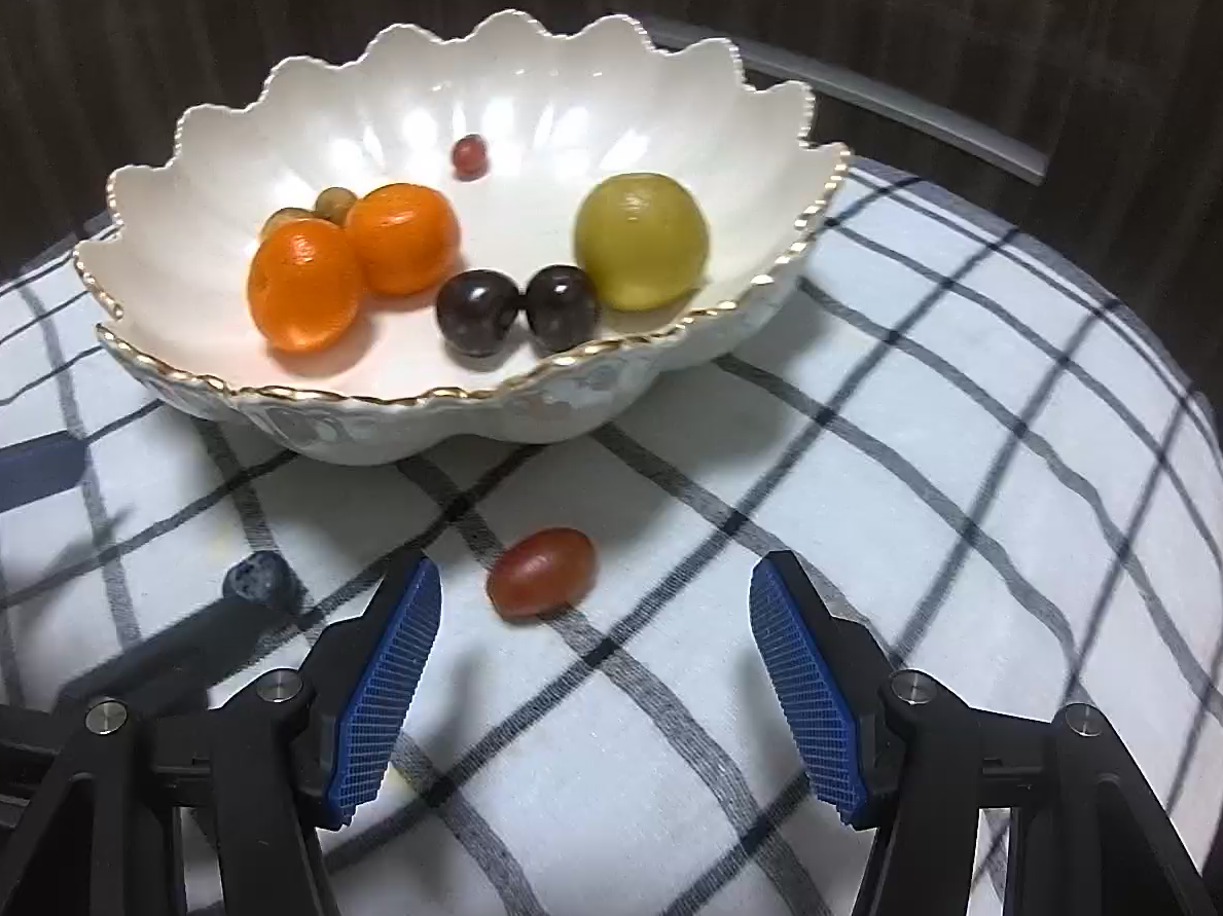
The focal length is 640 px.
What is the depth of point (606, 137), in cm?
29.6
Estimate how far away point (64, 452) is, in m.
0.140
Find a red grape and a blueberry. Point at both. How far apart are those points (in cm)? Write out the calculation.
Red grape: at (540, 573), depth ~ 14.9 cm
Blueberry: at (259, 580), depth ~ 14.4 cm
Offset across the image ~ 7.4 cm
Depth offset = 14.9 - 14.4 = 0.5 cm
Distance = sqrt(offset across the image**2 + depth offset**2) = sqrt(7.4**2 + 0.5**2) = 7.4 cm
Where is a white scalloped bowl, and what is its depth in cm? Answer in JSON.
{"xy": [669, 352], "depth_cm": 13.9}
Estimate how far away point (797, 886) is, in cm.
10.0
